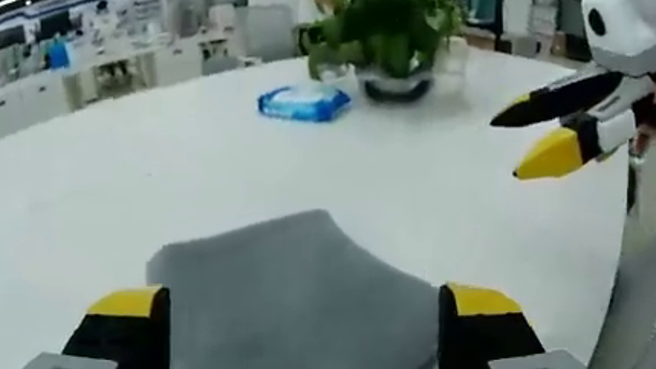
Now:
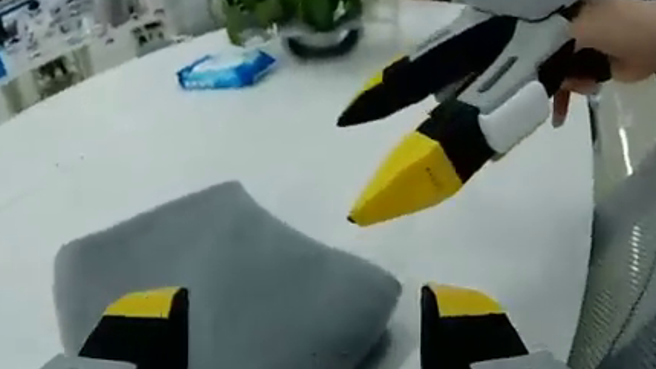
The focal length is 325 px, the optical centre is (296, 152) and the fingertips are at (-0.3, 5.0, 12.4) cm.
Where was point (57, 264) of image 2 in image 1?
[150, 267]
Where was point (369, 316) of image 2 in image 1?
[428, 336]
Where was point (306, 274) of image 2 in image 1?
[385, 296]
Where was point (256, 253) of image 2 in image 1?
[338, 275]
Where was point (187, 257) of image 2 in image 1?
[272, 273]
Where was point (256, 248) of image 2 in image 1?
[338, 271]
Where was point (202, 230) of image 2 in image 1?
[296, 250]
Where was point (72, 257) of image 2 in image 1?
[169, 263]
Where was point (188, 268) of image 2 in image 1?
[271, 282]
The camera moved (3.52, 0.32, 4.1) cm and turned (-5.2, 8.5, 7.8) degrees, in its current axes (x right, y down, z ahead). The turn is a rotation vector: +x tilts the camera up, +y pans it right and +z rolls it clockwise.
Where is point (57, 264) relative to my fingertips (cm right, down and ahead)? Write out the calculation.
In image 1: (150, 267)
Lens distortion: too large to triangulate
Estimated depth ~ 17.9 cm
Right of the camera ~ -17.5 cm
Down from the camera ~ 8.1 cm
Offset = (right, down, depth) - fingertips = (-17.5, 8.1, 17.9) - (-0.3, 5.0, 12.4) = (-17.2, 3.1, 5.5) cm
Between the fingers? no
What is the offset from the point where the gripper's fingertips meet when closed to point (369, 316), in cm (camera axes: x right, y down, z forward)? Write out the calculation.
In image 1: (428, 336)
Lens distortion: too large to triangulate
Estimated depth ~ 15.0 cm
Right of the camera ~ 3.8 cm
Down from the camera ~ 8.5 cm
Offset = (right, down, depth) - fingertips = (3.8, 8.5, 15.0) - (-0.3, 5.0, 12.4) = (4.1, 3.5, 2.6) cm
Between the fingers? no
